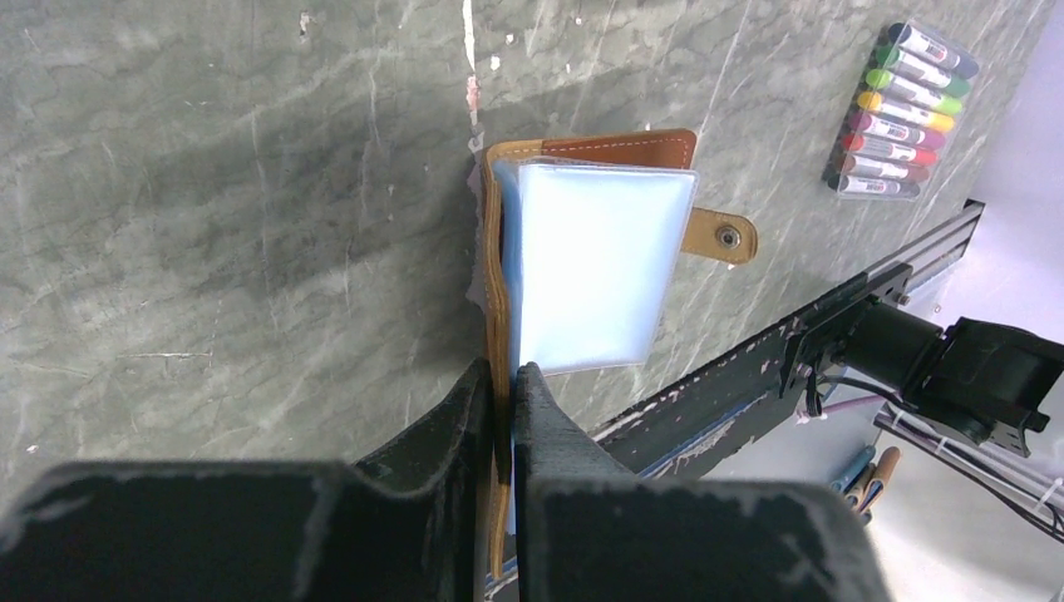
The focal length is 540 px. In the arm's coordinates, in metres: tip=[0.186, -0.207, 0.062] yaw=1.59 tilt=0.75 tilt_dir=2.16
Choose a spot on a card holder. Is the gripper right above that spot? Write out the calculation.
Card holder: pixel (627, 148)
Spot straight below the gripper: (410, 288)
Error right in the picture ≈ 0.085 m
Error up in the picture ≈ 0.040 m
Picture right, in the arm's axes = (cos(yaw), sin(yaw)) = (cos(1.59), sin(1.59)) = (-0.019, 1.000)
Picture up, in the arm's axes = (-sin(yaw), cos(yaw)) = (-1.000, -0.019)
Move = error right * picture right + error up * picture up = 0.085 * (-0.019, 1.000) + 0.040 * (-1.000, -0.019) = (-0.042, 0.084) m
Target = tip + move = (0.186, -0.207) + (-0.042, 0.084) = (0.144, -0.123) m
Length of the move = sqrt((-0.042)^2 + 0.084^2) = 0.094 m
Lined up (within 0.02 m)? 0.094 >= 0.02, so no
